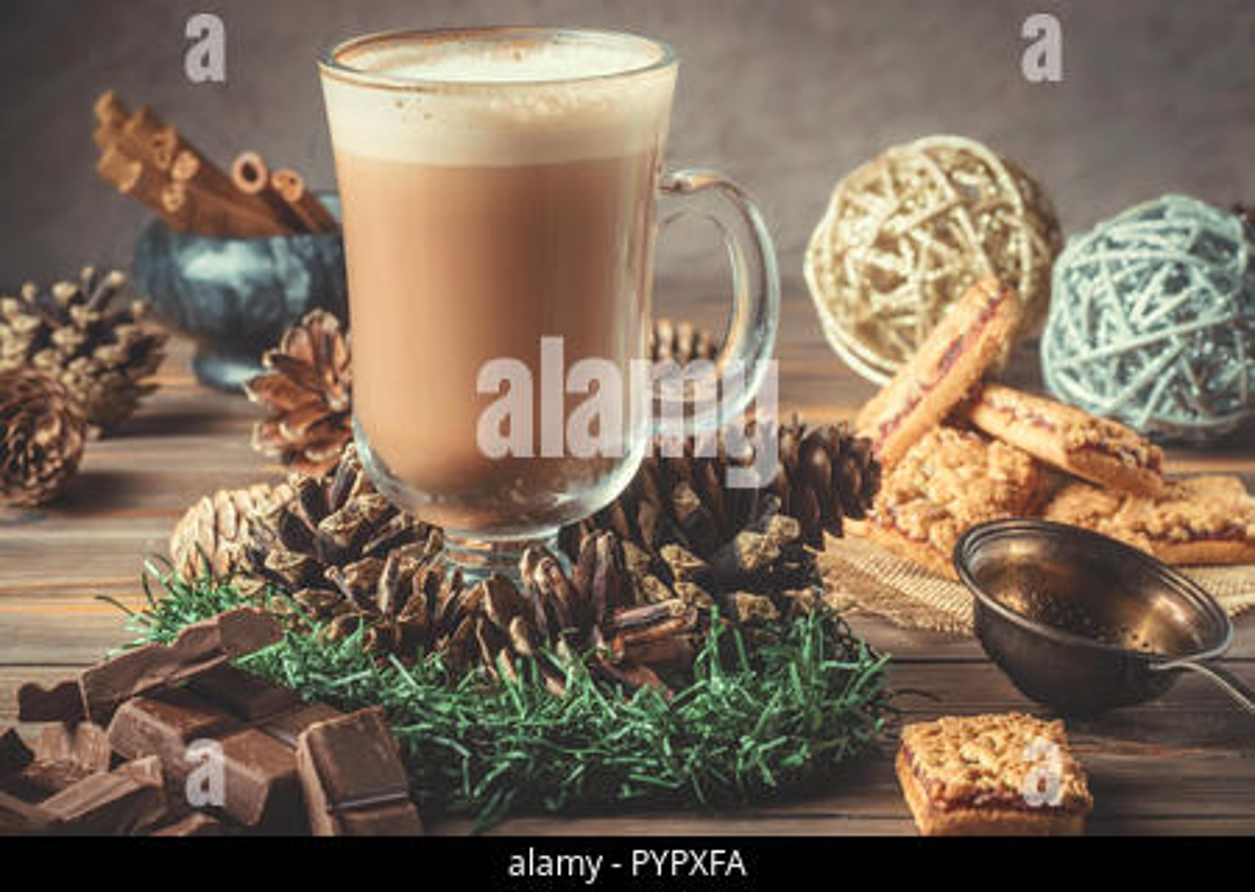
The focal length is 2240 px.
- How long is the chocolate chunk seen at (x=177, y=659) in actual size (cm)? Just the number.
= 4.6
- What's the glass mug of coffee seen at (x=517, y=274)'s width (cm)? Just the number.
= 12.9
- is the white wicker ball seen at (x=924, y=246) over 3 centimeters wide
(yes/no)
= Yes
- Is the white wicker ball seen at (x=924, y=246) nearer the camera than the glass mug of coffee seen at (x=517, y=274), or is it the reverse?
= glass mug of coffee
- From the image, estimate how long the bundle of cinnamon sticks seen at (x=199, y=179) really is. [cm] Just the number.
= 8.7
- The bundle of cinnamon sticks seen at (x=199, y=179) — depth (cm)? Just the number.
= 75.1
